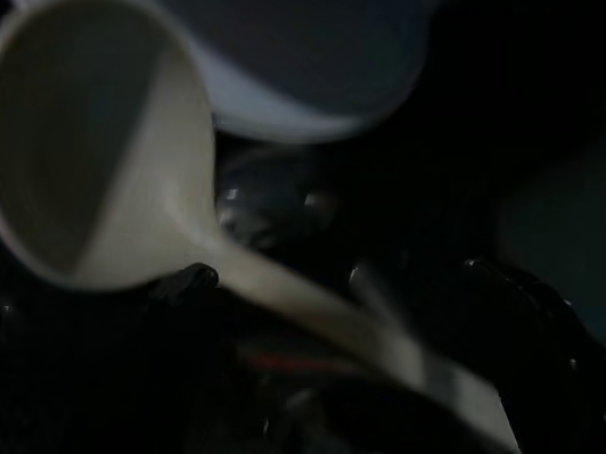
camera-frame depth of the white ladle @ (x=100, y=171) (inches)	4.7
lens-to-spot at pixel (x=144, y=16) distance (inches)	4.4
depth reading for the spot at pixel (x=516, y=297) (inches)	3.6
